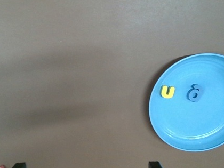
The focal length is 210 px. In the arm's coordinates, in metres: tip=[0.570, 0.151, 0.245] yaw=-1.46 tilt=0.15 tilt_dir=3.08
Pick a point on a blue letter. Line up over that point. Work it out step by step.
Blue letter: at (193, 93)
Spot straight below the gripper: (98, 87)
Error right in the picture ≈ 0.187 m
Error up in the picture ≈ -0.012 m
Picture right, in the arm's axes = (cos(yaw), sin(yaw)) = (cos(-1.46), sin(-1.46)) = (0.111, -0.994)
Picture up, in the arm's axes = (-sin(yaw), cos(yaw)) = (0.994, 0.111)
Move = error right × picture right + error up × picture up = 0.187 × (0.111, -0.994) + (-0.012) × (0.994, 0.111) = (0.009, -0.187) m
New position = tip + move = (0.570, 0.151) + (0.009, -0.187) = (0.579, -0.036) m
Distance to move = √(0.009² + (-0.187)²) = 0.187 m
Lined up before moving (within 0.02 m)? 0.187 ≥ 0.02, so no
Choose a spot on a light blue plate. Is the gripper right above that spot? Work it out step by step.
Light blue plate: at (218, 131)
Spot straight below the gripper: (98, 87)
Error right in the picture ≈ 0.244 m
Error up in the picture ≈ -0.094 m
Picture right, in the arm's axes = (cos(yaw), sin(yaw)) = (cos(-1.46), sin(-1.46)) = (0.111, -0.994)
Picture up, in the arm's axes = (-sin(yaw), cos(yaw)) = (0.994, 0.111)
Move = error right × picture right + error up × picture up = 0.244 × (0.111, -0.994) + (-0.094) × (0.994, 0.111) = (-0.066, -0.253) m
New position = tip + move = (0.570, 0.151) + (-0.066, -0.253) = (0.504, -0.102) m
Distance to move = √((-0.066)² + (-0.253)²) = 0.261 m
Lined up (within 0.02 m)? 0.261 ≥ 0.02, so no
